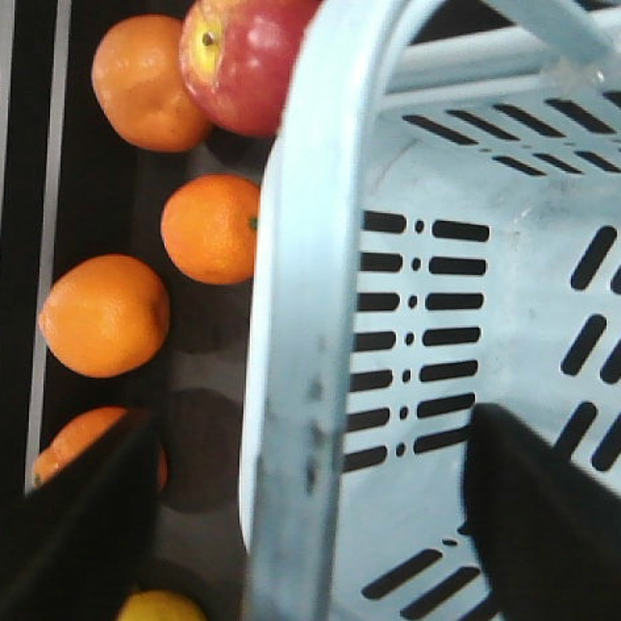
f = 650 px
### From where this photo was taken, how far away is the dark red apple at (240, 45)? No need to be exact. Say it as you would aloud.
thirty-five centimetres

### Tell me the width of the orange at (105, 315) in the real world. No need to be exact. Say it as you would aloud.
nine centimetres

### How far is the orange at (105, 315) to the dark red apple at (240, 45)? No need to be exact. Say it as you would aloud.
twenty-two centimetres

